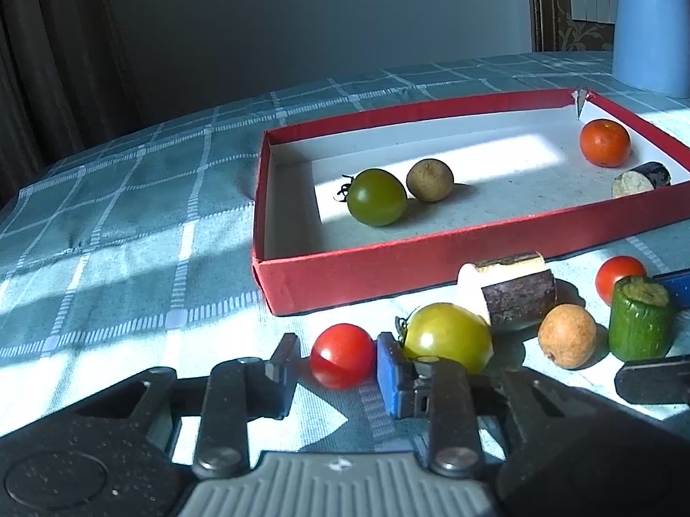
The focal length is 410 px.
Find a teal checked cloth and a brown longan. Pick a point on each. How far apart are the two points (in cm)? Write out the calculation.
Teal checked cloth: at (133, 237), depth: about 28.9 cm
Brown longan: at (430, 180), depth: about 25.0 cm
Gap across the image: about 22.1 cm
Depth gap = 28.9 - 25.0 = 3.9 cm
Straight-line distance = sqrt(gap across the image^2 + depth gap^2) = sqrt(22.1^2 + 3.9^2) = 22.4 cm
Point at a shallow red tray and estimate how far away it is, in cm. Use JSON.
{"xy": [432, 266], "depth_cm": 19.0}
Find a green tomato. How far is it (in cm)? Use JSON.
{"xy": [377, 197], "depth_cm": 23.2}
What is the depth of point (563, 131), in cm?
33.7
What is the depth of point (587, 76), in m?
0.51
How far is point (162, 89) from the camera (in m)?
1.15
